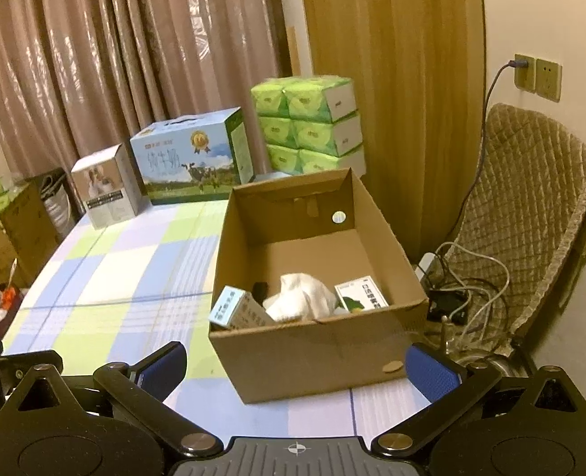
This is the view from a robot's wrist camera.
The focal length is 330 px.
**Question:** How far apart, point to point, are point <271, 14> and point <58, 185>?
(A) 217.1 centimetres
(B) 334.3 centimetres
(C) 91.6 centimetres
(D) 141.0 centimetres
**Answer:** D

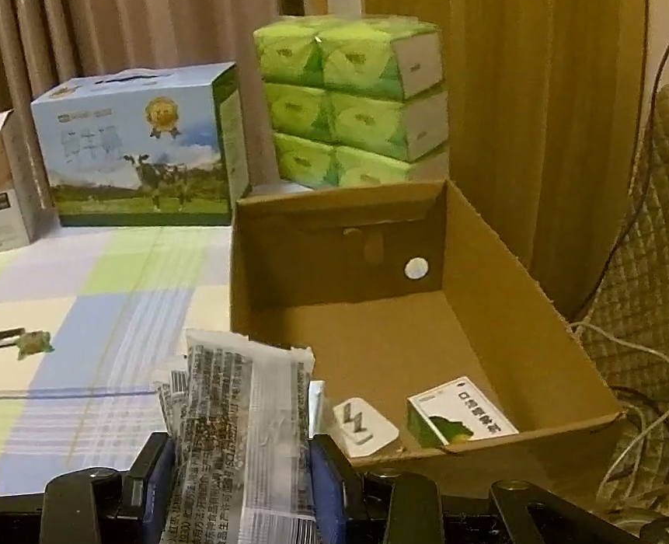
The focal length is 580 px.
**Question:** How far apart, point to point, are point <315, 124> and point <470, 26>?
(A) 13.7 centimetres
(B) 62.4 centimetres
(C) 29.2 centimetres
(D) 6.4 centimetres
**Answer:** C

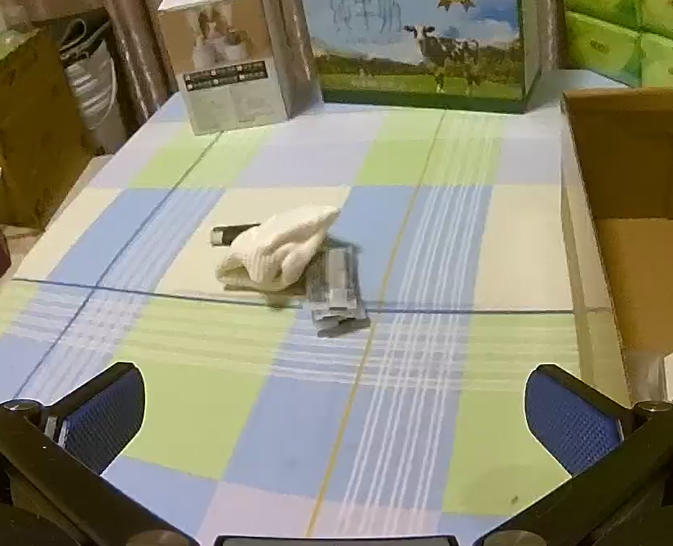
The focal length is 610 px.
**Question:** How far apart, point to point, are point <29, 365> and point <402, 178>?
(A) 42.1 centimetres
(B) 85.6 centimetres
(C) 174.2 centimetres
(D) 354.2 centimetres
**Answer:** A

